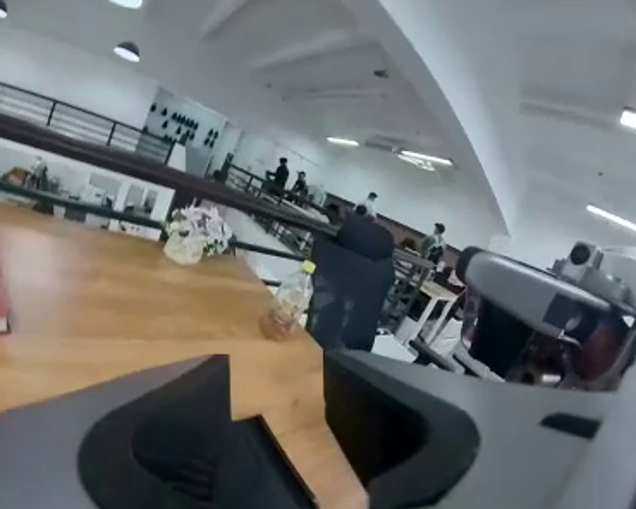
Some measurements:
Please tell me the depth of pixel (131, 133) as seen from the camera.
182.1 inches.
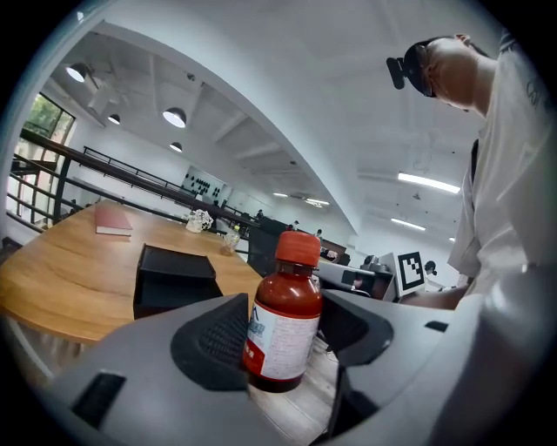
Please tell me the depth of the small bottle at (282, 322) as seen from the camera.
3.0 inches.
